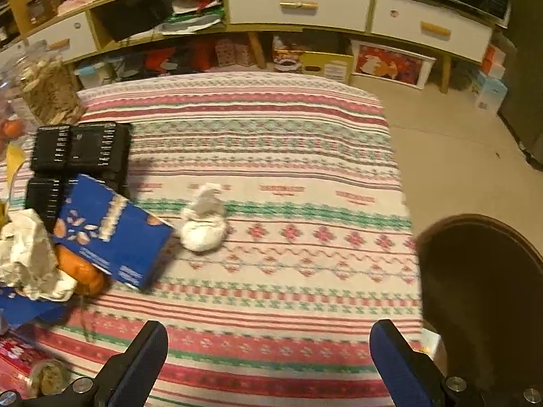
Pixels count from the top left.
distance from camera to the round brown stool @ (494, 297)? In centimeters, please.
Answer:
34.5 centimeters.
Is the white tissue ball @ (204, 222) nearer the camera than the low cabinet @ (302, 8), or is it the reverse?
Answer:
The white tissue ball.
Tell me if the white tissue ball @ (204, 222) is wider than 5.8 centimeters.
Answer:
No.
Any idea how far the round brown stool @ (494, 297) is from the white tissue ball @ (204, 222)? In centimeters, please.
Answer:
41.5 centimeters.
